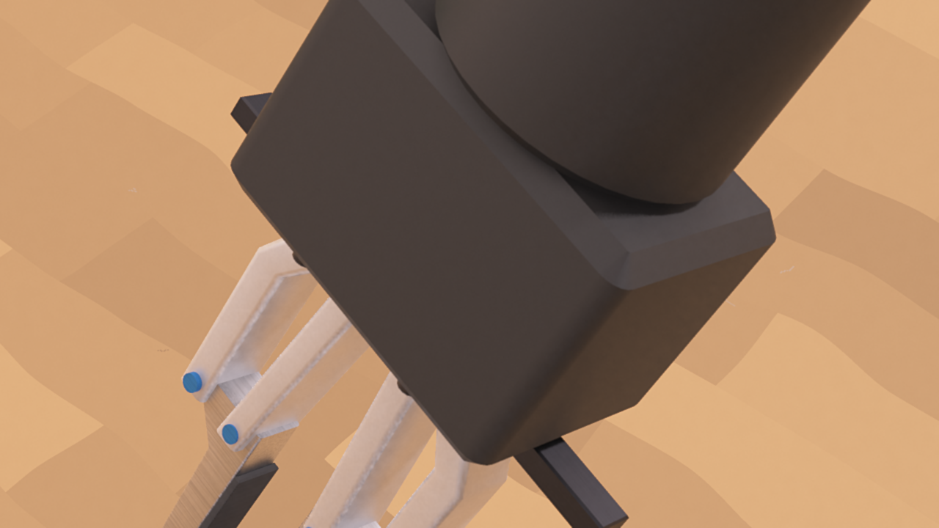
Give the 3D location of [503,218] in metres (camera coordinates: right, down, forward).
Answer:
(0.006, -0.008, 0.348)

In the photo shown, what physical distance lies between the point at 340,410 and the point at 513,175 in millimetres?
484

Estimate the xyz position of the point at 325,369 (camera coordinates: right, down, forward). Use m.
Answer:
(-0.030, 0.022, 0.418)

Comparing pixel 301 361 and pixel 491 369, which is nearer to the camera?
pixel 491 369

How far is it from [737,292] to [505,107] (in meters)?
0.538

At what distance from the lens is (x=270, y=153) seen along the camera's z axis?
38.0 centimetres

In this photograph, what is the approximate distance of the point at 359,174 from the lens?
36.7cm

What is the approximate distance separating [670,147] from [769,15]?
0.098ft

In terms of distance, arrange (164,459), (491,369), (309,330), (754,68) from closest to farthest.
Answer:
(754,68)
(491,369)
(309,330)
(164,459)

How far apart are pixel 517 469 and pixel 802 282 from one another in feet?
0.529

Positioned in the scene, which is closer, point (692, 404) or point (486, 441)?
point (486, 441)

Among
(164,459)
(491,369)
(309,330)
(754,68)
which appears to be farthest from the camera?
(164,459)

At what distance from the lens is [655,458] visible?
0.805 m

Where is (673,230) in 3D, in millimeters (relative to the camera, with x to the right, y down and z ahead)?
(36, -6, 351)

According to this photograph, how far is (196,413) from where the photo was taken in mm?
817

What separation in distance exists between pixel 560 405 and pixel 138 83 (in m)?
0.617

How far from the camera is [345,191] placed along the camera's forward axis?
0.370 m

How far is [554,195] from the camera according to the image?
343 mm

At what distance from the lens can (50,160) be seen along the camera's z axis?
2.994 feet

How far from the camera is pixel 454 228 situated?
35.5 centimetres

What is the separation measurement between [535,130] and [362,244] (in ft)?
0.157

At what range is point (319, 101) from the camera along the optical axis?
37.0 centimetres
